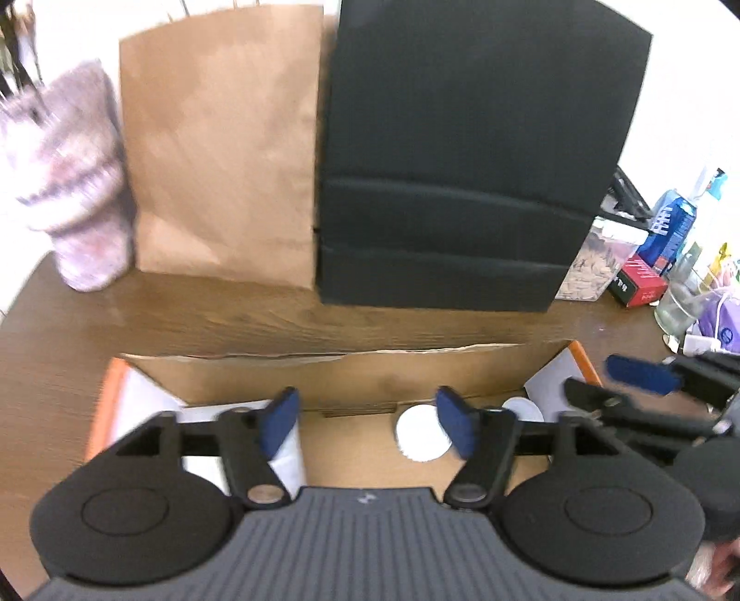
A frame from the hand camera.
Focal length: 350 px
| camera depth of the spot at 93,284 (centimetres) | 30 |
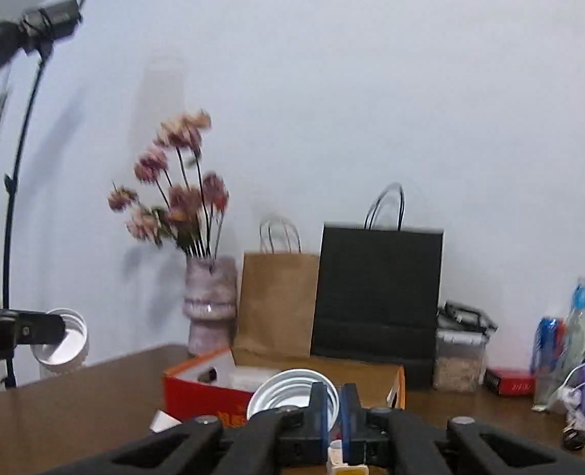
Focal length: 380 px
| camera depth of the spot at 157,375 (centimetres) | 70 |
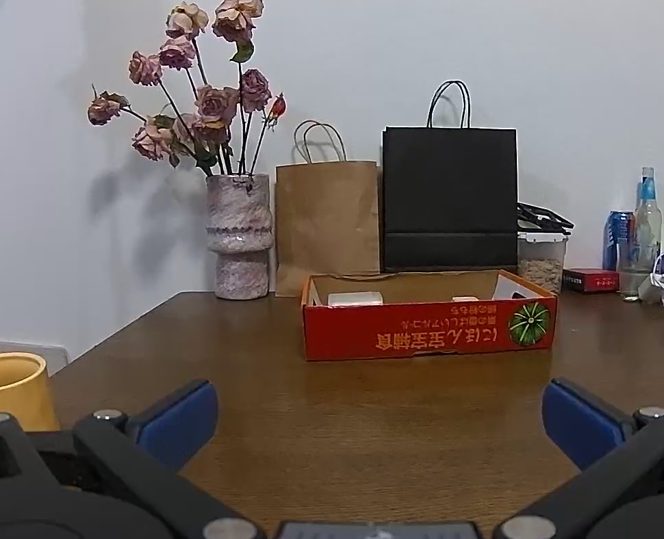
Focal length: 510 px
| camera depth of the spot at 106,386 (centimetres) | 54 |
